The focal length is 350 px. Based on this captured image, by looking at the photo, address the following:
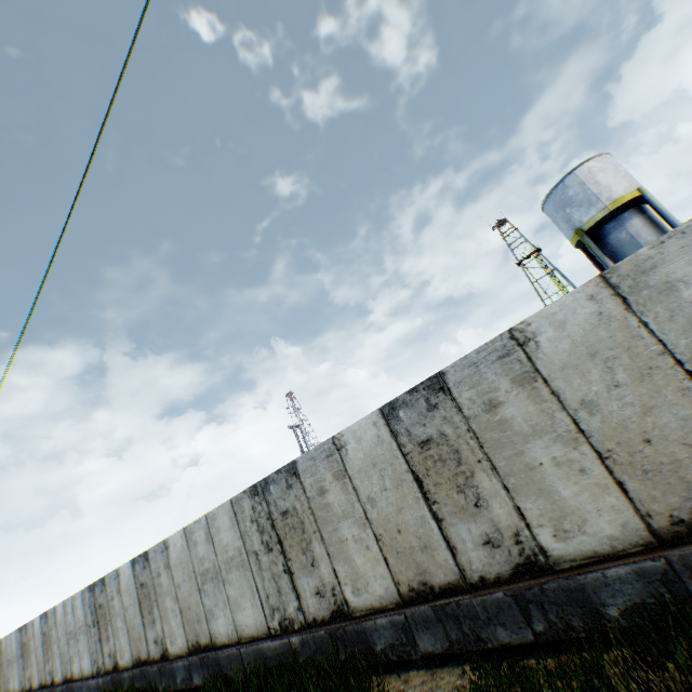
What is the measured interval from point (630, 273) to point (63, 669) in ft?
77.2

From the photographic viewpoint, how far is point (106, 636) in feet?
40.1

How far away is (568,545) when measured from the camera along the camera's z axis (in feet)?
14.3

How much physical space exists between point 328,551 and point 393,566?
141cm

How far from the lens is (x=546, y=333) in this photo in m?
4.59

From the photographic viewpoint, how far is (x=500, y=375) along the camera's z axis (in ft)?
16.1

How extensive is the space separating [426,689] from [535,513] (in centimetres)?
298

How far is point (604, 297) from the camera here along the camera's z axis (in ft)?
13.9

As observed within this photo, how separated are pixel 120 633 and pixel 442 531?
1291 cm

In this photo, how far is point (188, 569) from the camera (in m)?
9.34

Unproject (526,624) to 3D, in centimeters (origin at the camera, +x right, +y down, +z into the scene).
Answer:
(237, 367, 456)

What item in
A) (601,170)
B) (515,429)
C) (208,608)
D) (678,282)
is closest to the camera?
(678,282)

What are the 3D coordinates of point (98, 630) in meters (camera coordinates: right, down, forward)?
(-9.00, 10.38, 12.60)

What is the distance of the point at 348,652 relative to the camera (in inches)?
236

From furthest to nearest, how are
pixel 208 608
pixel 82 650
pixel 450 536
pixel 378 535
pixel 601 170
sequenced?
1. pixel 601 170
2. pixel 82 650
3. pixel 208 608
4. pixel 378 535
5. pixel 450 536

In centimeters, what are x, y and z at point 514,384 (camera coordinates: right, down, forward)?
(233, 53, 480)

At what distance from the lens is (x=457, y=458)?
5.21 m

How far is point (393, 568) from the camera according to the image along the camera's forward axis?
5.77 metres

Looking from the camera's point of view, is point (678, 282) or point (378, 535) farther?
point (378, 535)

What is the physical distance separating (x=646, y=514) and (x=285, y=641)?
6.97 meters

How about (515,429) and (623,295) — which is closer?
(623,295)

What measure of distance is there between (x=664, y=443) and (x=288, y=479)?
6.12 m

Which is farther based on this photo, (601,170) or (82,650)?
(601,170)
